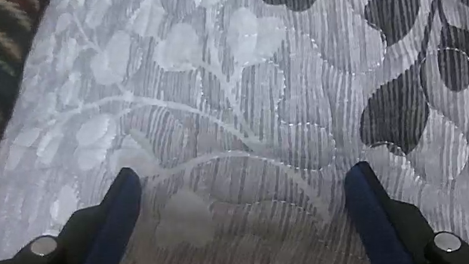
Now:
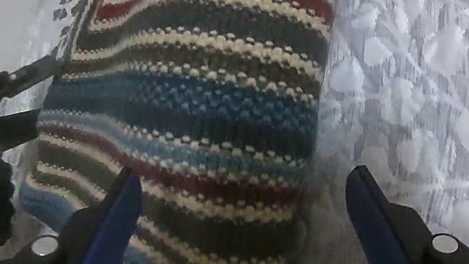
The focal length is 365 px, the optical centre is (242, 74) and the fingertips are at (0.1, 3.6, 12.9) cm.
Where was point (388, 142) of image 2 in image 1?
[57, 86]
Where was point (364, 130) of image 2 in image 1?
[48, 82]
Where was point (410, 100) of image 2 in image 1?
[73, 52]
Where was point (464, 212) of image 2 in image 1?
[90, 127]
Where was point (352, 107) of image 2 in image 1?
[44, 67]
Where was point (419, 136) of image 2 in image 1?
[73, 77]
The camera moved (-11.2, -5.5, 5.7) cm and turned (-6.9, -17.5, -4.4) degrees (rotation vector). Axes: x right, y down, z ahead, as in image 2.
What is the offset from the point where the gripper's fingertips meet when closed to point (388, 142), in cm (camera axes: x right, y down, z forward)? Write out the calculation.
Same point in image 1: (57, 86)
Lens distortion: too large to triangulate
Depth ≈ 15.8 cm
Right of the camera ≈ 6.8 cm
Down from the camera ≈ 3.1 cm
From the fingertips = (right, down, depth) − fingertips = (6.8, 3.1, 15.8) − (0.1, 3.6, 12.9) = (6.7, -0.5, 2.9) cm
Would closing now pinch that exact spot? no
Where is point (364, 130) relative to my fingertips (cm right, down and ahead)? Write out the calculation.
Same point in image 1: (48, 82)
Lens distortion: too large to triangulate
Depth ≈ 17.0 cm
Right of the camera ≈ 6.0 cm
Down from the camera ≈ 2.7 cm
From the fingertips = (right, down, depth) − fingertips = (6.0, 2.7, 17.0) − (0.1, 3.6, 12.9) = (5.9, -0.9, 4.1) cm
Would closing now pinch that exact spot? no
